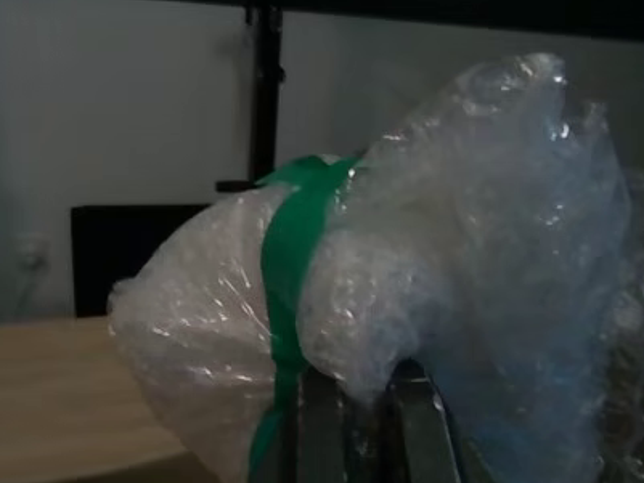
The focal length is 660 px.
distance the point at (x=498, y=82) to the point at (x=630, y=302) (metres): 0.05
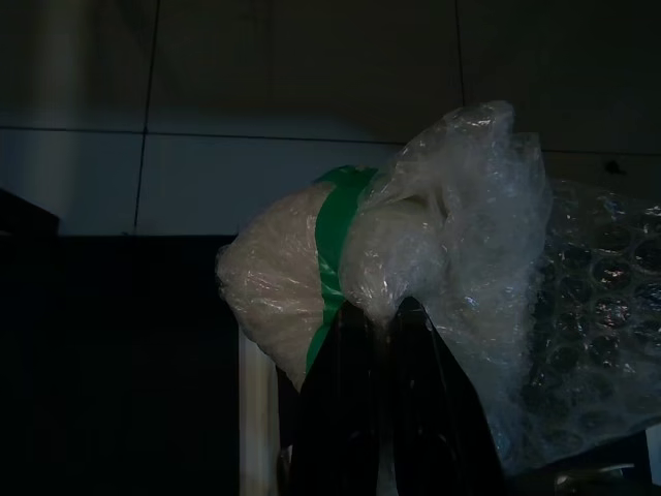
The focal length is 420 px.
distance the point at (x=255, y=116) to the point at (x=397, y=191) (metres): 0.76
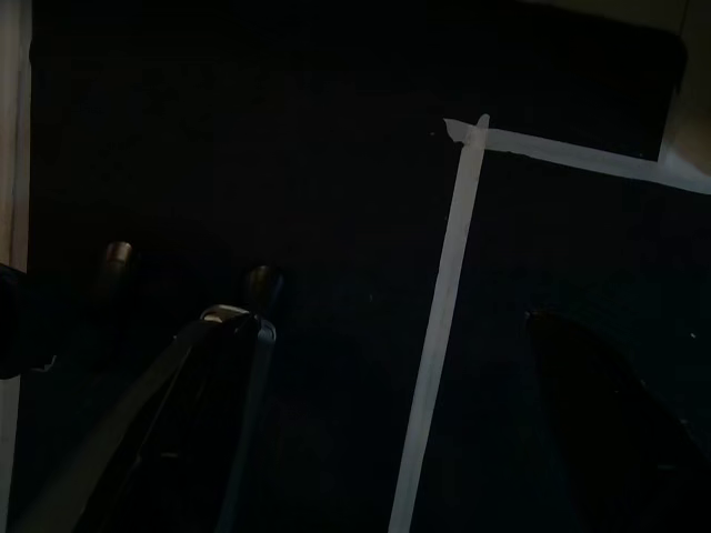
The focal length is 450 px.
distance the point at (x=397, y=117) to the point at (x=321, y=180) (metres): 0.15
